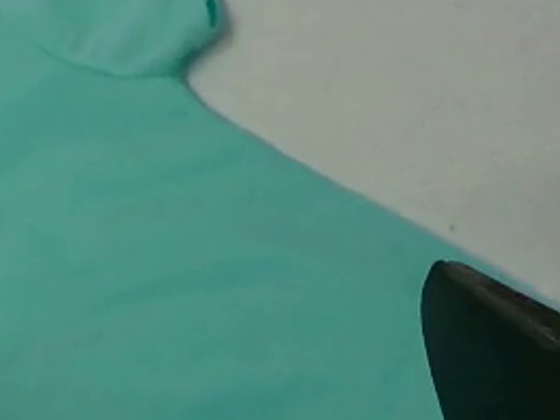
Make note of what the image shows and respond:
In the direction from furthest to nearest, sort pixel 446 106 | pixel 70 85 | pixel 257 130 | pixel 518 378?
pixel 70 85
pixel 257 130
pixel 446 106
pixel 518 378

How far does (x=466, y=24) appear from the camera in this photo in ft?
1.287

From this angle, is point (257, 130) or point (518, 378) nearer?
point (518, 378)

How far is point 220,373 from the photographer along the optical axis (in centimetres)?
39.7

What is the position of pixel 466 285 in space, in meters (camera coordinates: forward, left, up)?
(0.131, -0.027, -0.011)

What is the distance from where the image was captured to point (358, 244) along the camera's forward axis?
0.384 meters

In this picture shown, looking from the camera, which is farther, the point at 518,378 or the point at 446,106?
the point at 446,106

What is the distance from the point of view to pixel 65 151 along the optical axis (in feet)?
1.578

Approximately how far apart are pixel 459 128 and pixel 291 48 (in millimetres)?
99

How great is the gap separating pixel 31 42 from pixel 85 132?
9.0 centimetres

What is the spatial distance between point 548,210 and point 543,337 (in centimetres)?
25.8

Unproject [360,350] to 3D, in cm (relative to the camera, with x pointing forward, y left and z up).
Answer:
(37.1, -3.3, -5.9)

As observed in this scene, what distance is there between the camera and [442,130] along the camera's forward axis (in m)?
0.383

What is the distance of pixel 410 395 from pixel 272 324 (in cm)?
7.0

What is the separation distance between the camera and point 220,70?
1.469ft

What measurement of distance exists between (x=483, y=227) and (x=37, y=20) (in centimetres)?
31.5

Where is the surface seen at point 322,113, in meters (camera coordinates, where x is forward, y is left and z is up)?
(0.413, -0.019, 0.047)

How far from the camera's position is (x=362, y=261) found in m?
0.382

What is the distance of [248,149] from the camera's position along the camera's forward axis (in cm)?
42.4

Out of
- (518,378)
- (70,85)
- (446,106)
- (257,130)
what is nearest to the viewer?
(518,378)

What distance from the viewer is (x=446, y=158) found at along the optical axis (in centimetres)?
37.9

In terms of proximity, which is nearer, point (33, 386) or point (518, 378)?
point (518, 378)

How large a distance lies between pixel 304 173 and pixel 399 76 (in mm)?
63
